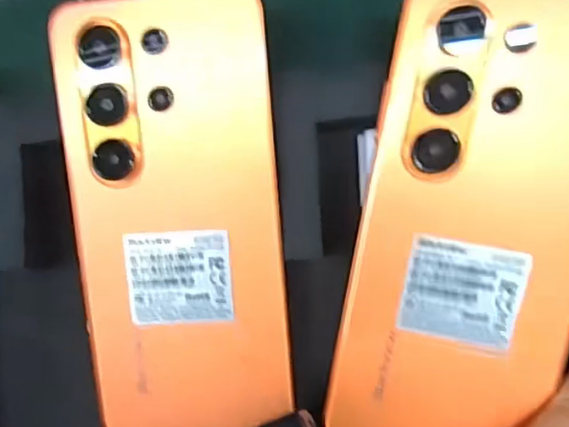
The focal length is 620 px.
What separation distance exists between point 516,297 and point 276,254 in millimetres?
84

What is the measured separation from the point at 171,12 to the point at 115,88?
0.034 m

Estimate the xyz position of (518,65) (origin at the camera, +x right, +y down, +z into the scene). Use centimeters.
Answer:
(7.6, -4.8, 21.5)

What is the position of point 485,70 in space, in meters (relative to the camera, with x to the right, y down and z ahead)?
(0.065, -0.047, 0.215)

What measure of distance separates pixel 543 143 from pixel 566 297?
54 mm

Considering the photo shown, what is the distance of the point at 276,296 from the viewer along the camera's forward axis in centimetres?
22.9

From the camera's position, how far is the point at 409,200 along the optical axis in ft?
0.732

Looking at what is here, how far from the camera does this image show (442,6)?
211mm

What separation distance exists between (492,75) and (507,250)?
6.0 cm

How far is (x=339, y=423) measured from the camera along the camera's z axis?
0.761ft

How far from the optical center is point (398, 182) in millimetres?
223

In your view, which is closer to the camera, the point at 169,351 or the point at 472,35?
the point at 472,35

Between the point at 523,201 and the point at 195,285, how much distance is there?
119 millimetres

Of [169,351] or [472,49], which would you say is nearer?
[472,49]

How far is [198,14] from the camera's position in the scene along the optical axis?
218 mm

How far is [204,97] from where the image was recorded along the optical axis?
221mm

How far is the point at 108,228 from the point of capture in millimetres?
228

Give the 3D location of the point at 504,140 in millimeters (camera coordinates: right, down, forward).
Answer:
(73, -24, 220)

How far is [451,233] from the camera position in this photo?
0.737 ft

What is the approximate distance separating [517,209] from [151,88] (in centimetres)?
13.5
